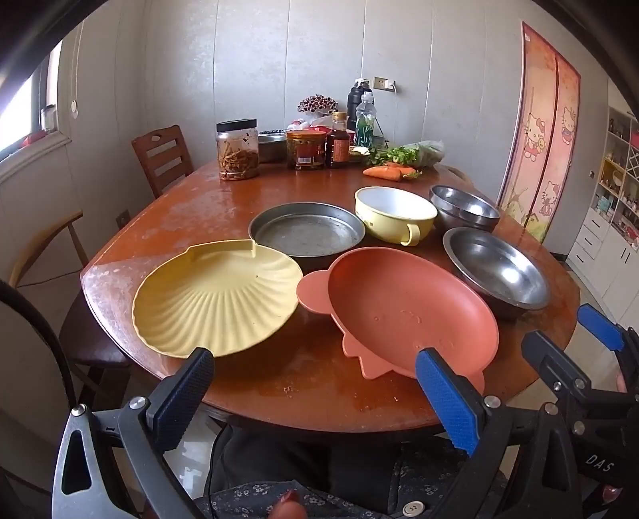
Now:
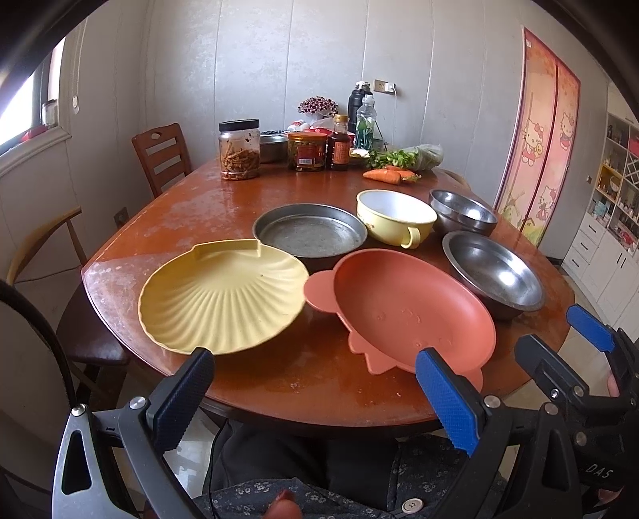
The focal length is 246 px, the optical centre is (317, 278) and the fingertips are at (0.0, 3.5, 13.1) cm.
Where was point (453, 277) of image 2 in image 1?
[455, 275]
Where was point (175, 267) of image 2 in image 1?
[170, 269]
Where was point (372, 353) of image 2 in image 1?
[366, 356]
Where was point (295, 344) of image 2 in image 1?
[290, 347]
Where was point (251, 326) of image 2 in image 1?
[244, 329]
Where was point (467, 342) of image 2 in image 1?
[469, 342]
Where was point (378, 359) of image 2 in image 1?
[372, 362]
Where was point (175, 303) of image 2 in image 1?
[170, 306]
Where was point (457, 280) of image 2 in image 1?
[458, 278]
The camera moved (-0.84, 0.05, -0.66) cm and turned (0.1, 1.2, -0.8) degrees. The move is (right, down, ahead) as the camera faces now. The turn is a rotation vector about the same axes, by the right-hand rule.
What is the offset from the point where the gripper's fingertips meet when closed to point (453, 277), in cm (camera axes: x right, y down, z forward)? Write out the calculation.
Same point in image 1: (455, 275)
Lens distortion: too large to triangulate
Depth by eye ~ 24.3 cm
Right of the camera ~ 15.2 cm
Down from the camera ~ -0.2 cm
From the fingertips = (right, down, depth) - fingertips = (15.2, -0.2, 24.3) - (0.0, 3.5, 13.1) = (15.2, -3.7, 11.2) cm
Would the fingertips close on that exact spot? no
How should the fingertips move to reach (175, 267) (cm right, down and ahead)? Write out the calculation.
Same point in image 1: (170, 269)
Lens distortion: too large to triangulate
Depth by eye ~ 22.2 cm
Right of the camera ~ -14.5 cm
Down from the camera ~ -1.2 cm
From the fingertips = (right, down, depth) - fingertips = (-14.5, -1.2, 22.2) - (0.0, 3.5, 13.1) = (-14.5, -4.7, 9.1) cm
Would the fingertips close on that exact spot? no
